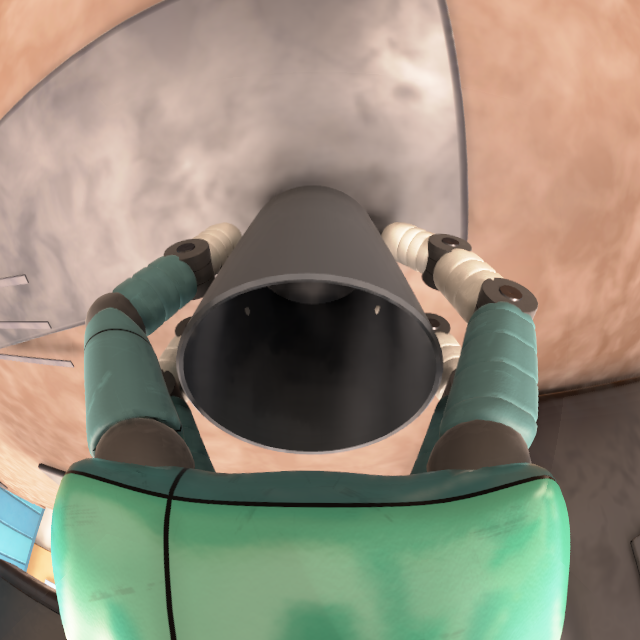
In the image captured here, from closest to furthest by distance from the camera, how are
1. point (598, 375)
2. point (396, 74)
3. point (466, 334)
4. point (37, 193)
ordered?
1. point (466, 334)
2. point (396, 74)
3. point (37, 193)
4. point (598, 375)

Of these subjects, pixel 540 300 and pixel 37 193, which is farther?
pixel 540 300

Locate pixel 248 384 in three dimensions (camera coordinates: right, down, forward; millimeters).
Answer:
(-28, 25, 120)

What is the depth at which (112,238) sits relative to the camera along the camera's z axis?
0.502 feet

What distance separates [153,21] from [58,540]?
0.592 ft

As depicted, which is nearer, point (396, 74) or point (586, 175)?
point (396, 74)

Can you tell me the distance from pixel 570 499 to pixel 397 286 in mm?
264

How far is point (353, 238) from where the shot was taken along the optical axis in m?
0.086

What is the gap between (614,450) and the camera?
196 millimetres

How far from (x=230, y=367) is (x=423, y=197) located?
0.394 feet

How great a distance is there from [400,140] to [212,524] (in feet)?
0.500

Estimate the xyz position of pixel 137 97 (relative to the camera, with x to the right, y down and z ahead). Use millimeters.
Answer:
(-87, -106, 107)

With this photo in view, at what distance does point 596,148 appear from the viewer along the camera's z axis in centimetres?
12.8

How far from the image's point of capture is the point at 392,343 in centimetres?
12.1

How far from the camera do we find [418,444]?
32.9cm

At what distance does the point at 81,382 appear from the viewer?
10.45 inches

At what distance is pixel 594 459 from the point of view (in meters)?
0.195

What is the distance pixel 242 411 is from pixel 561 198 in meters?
0.222

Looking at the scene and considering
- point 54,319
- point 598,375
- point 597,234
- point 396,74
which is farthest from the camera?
point 598,375

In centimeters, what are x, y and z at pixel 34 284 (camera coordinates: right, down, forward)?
(-21.6, -2.7, 16.9)

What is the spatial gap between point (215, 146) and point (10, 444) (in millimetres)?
825

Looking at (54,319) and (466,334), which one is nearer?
(466,334)

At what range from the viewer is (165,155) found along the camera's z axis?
12.7 centimetres
